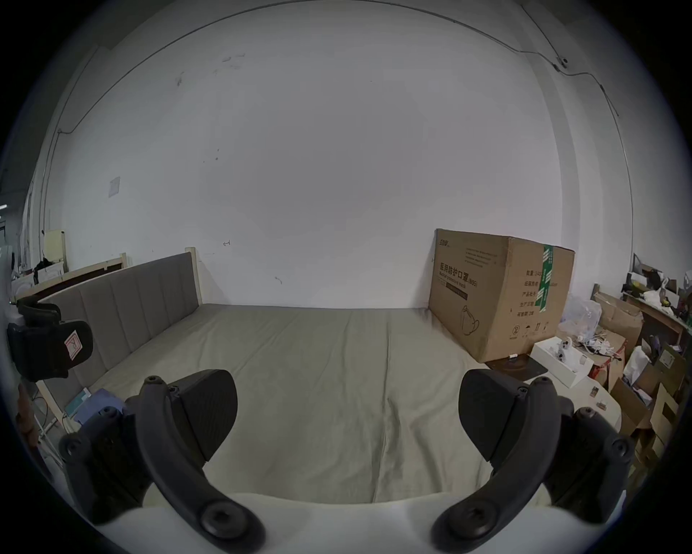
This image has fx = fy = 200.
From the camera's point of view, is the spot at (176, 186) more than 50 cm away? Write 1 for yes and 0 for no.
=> 1
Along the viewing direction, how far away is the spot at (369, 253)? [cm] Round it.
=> 113 cm
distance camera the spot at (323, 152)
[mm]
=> 985 mm
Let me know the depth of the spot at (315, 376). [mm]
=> 612 mm
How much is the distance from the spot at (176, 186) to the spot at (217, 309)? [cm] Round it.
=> 88 cm
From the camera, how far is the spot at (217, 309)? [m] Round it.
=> 1.07 m
